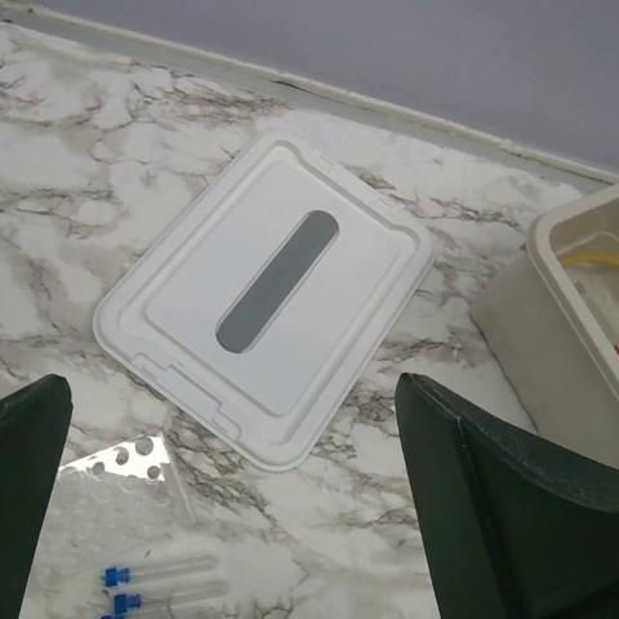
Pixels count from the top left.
Distance from the claw tips to the white lid seen at (279,276) is estimated at 36 cm.
